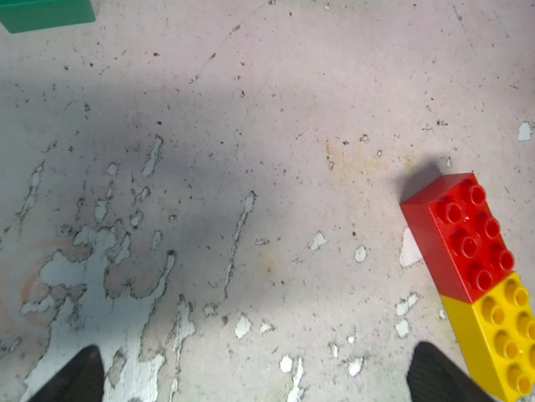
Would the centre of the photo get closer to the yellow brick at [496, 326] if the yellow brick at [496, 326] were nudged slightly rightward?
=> No
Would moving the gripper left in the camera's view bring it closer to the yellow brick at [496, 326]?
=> No
